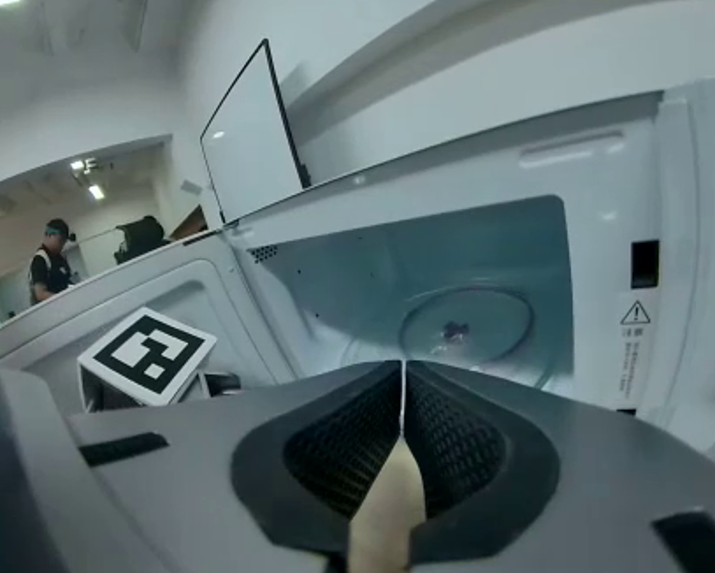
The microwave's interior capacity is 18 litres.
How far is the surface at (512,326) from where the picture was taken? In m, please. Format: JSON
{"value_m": 0.285}

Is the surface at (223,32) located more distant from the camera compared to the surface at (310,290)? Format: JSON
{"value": true}

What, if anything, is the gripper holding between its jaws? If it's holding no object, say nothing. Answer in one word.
Nothing

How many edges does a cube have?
12 edges

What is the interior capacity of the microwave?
18 litres

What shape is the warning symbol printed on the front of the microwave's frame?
A triangle

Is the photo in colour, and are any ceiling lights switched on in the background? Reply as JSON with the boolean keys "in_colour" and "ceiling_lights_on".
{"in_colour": true, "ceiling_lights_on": true}

